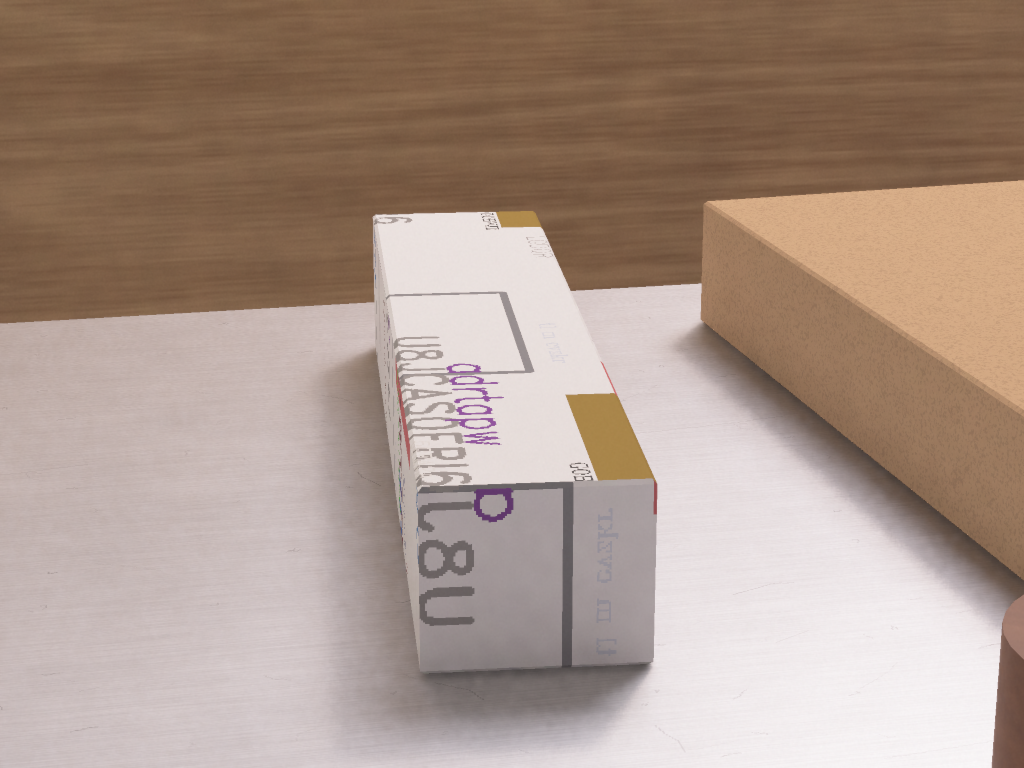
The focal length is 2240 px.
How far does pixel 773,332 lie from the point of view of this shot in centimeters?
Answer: 56cm.
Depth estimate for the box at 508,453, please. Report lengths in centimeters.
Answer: 41cm.
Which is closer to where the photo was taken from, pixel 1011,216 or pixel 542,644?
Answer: Pixel 542,644.
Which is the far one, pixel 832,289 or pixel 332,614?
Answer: Pixel 832,289.
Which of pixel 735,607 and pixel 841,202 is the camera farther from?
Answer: Pixel 841,202.
